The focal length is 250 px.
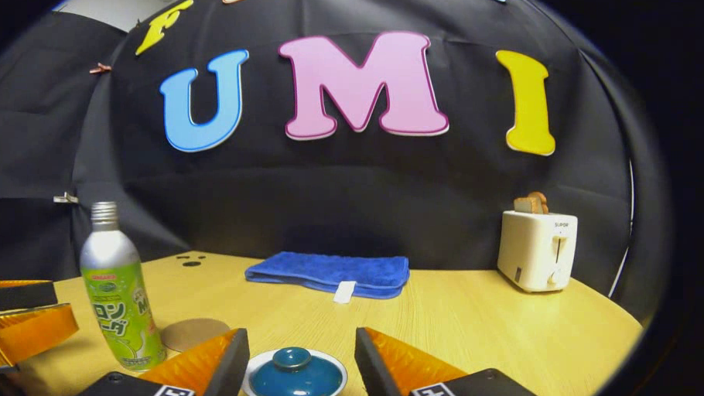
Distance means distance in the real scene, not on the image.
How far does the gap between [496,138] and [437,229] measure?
0.29 meters

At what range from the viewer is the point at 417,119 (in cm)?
54.0

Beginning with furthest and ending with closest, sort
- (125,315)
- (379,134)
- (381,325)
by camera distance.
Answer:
(379,134), (381,325), (125,315)

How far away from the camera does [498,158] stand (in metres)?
0.52

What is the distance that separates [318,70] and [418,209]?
1.521ft

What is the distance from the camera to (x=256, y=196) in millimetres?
653

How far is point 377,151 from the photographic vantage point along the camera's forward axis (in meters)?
0.58

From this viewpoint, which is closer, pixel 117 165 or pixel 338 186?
pixel 338 186

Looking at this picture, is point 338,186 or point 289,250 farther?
point 289,250

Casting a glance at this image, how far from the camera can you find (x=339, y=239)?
63.1 centimetres

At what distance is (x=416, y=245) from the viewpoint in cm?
59.8

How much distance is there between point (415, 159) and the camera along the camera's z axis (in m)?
0.56

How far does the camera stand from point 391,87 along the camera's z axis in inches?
21.12

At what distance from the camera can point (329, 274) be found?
509 mm

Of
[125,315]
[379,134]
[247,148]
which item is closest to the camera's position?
[125,315]

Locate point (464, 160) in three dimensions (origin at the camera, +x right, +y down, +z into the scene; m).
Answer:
(0.267, -0.104, 0.539)

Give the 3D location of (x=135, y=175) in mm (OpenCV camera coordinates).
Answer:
(-853, -140, 718)

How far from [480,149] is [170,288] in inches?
30.57

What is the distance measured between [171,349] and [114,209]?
195 millimetres

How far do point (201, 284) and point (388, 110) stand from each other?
24.41 inches

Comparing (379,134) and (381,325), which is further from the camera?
(379,134)

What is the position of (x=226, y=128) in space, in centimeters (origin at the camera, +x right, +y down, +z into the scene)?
(-35.0, -24.2, 62.8)

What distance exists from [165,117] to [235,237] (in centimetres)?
55.9
